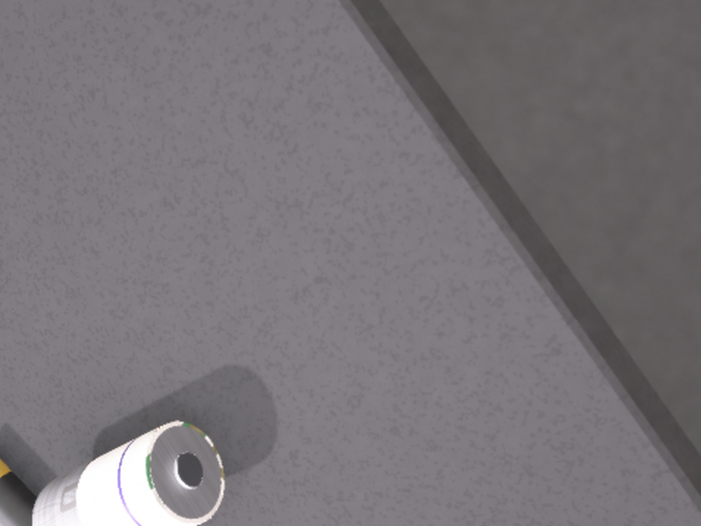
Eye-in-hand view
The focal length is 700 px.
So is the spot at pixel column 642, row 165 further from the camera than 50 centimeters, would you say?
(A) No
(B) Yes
B
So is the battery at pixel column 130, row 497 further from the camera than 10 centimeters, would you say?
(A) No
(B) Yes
B
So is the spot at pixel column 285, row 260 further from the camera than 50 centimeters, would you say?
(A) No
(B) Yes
A
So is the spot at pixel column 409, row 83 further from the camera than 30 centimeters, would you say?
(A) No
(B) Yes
A
